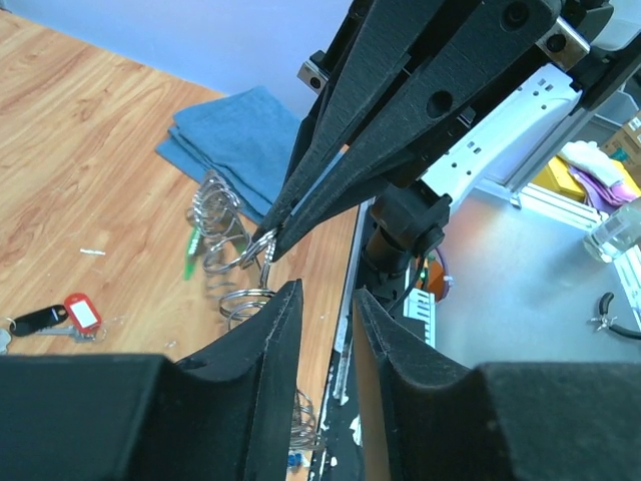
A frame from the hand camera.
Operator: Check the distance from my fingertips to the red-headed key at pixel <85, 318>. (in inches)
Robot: About 13.7 inches straight-line.
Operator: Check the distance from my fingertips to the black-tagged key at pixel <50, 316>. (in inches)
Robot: About 14.3 inches straight-line.
